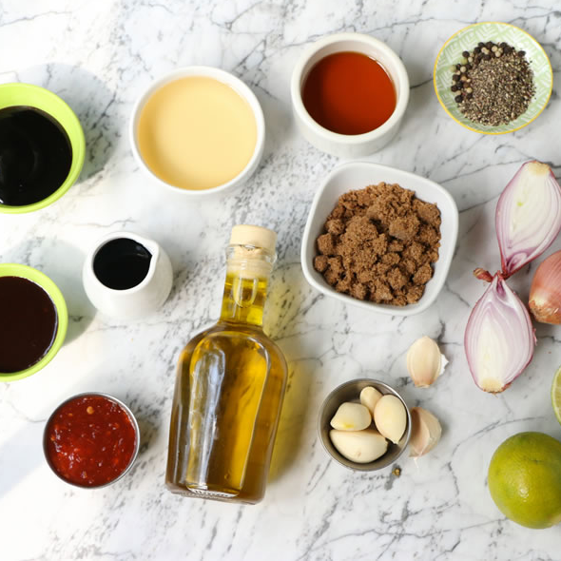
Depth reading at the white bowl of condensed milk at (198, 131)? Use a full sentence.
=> From the lens, the white bowl of condensed milk at (198, 131) is about 58.9 cm away.
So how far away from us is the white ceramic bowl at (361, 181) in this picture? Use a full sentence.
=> In camera coordinates, the white ceramic bowl at (361, 181) has a depth of 57.5 cm.
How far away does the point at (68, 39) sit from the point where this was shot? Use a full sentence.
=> The point at (68, 39) is at a depth of 61.2 cm.
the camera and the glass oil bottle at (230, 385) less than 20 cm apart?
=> no
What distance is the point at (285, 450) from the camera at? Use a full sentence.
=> Relative to the camera, the point at (285, 450) sits at a depth of 58.8 cm.
